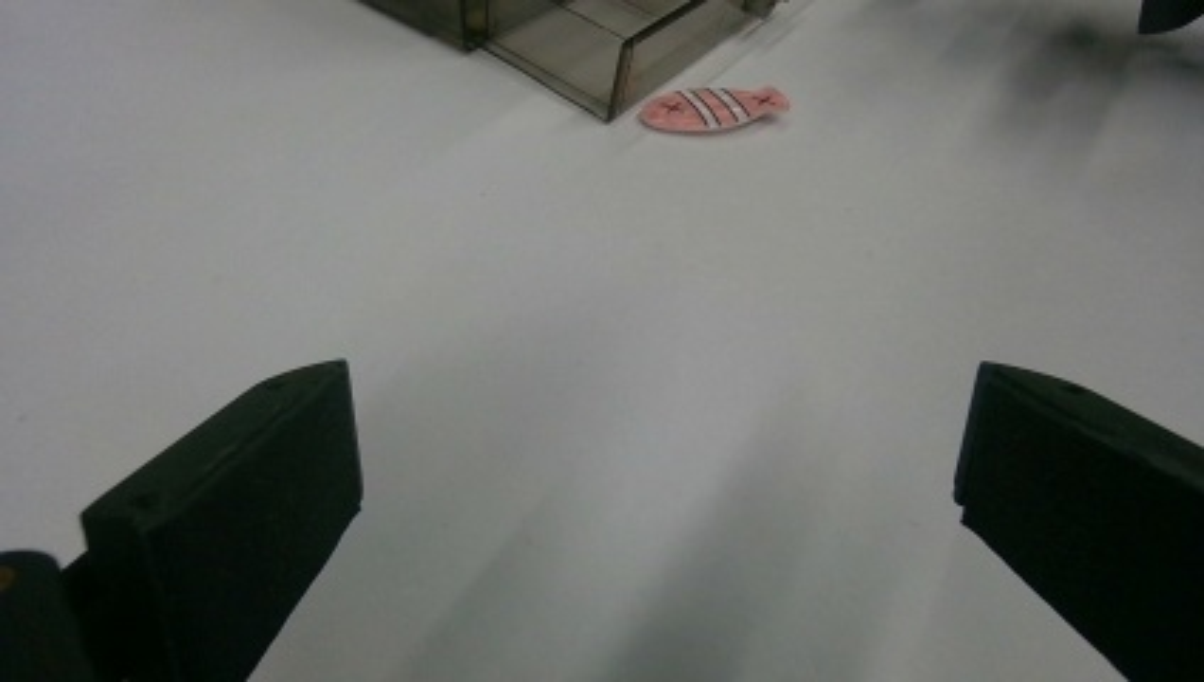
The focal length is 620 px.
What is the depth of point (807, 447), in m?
0.158
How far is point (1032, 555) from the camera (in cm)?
7.7
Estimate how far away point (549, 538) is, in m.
0.138
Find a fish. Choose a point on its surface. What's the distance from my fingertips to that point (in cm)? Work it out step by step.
Where the fingertips would meet: at (654, 382), depth: about 11.4 cm
Fish: at (705, 109), depth: about 23.3 cm
Ahead = object depth - fingertip depth = 23.3 - 11.4 = 11.9 cm
Right of the fingertips: about 3.0 cm
Down from the fingertips: about -9.5 cm
Distance = sqrt(ahead^2 + right^2 + down^2) = sqrt(11.9^2 + 3.0^2 + (-9.5)^2) = 15.5 cm
